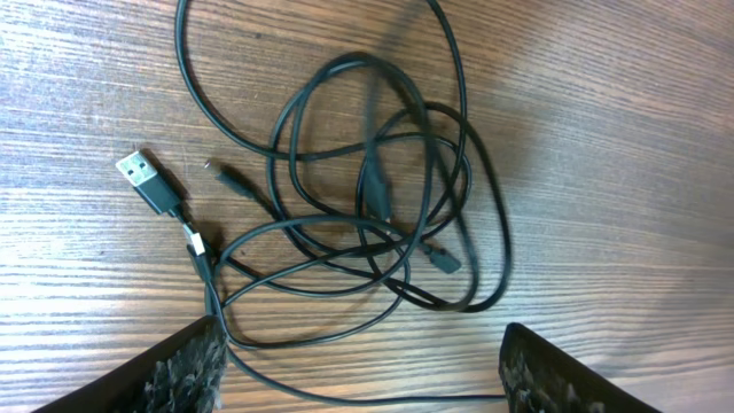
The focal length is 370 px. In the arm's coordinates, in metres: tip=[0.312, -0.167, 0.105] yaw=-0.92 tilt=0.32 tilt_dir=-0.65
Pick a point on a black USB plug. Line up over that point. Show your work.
Black USB plug: at (149, 182)
Going straight down, the gripper lands at: (300, 193)
Error right in the image ≈ -0.070 m
Error up in the image ≈ 0.013 m
Image right, in the arm's axes = (cos(yaw), sin(yaw)) = (cos(-0.92), sin(-0.92)) = (0.606, -0.796)
Image up, in the arm's axes = (-sin(yaw), cos(yaw)) = (0.796, 0.606)
Move = error right × image right + error up × image up = -0.070 × (0.606, -0.796) + 0.013 × (0.796, 0.606) = (-0.032, 0.064) m
Target = tip + move = (0.312, -0.167) + (-0.032, 0.064) = (0.280, -0.103) m
Distance to move = √((-0.032)² + 0.064²) = 0.072 m
Lined up already (within 0.02 m)? 0.072 ≥ 0.02, so no
